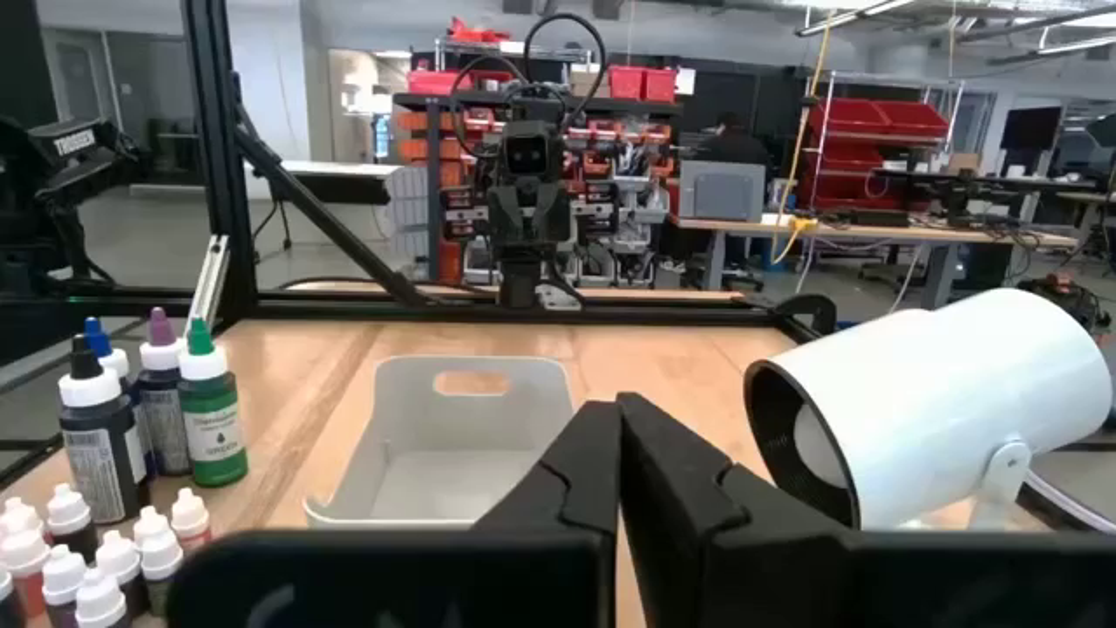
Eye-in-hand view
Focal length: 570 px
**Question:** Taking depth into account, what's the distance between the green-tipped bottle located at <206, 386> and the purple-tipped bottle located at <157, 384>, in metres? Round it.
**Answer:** around 0.04 m

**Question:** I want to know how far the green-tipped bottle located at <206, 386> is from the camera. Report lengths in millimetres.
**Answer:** around 370 mm

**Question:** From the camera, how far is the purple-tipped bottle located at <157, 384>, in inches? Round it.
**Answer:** around 15 in

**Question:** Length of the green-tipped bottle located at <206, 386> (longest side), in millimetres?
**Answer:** around 117 mm

